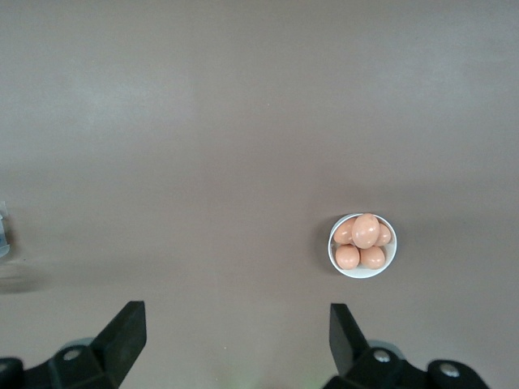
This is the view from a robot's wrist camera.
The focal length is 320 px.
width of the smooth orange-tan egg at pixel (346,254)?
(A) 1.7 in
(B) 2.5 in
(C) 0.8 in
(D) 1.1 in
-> (A) 1.7 in
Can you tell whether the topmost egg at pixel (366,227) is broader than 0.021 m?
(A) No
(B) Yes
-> (B) Yes
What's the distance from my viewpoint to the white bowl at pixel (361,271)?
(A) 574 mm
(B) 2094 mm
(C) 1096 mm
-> (A) 574 mm
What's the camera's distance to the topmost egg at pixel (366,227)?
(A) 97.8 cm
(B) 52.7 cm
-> (B) 52.7 cm
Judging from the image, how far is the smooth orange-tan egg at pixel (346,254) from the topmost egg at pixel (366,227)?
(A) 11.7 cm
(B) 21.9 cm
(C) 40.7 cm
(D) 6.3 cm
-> (D) 6.3 cm
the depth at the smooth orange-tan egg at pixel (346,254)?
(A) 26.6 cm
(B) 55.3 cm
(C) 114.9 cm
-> (B) 55.3 cm
